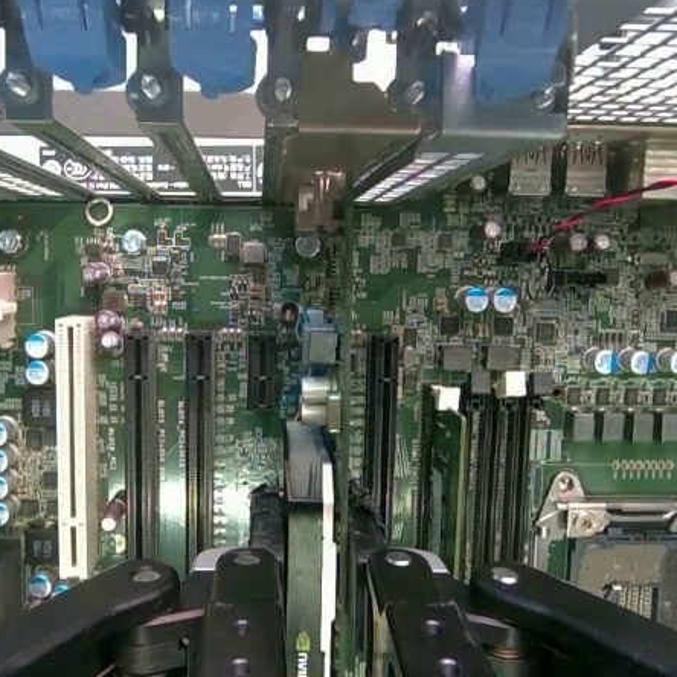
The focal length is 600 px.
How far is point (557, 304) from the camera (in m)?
0.206
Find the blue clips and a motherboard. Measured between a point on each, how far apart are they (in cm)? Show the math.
Blue clips: pixel (212, 23), depth ≈ 7.8 cm
Motherboard: pixel (212, 264), depth ≈ 20.3 cm
Offset in the image plane ≈ 2.4 cm
Depth offset = 20.3 - 7.8 = 12.5 cm
Total distance = √(offset in the image plane² + depth offset²) = √(2.4² + 12.5²) = 12.7 cm
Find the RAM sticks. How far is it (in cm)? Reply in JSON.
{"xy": [445, 479], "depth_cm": 18.9}
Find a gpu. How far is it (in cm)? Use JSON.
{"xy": [311, 503], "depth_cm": 13.5}
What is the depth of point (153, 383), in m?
0.204
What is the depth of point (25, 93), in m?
0.092
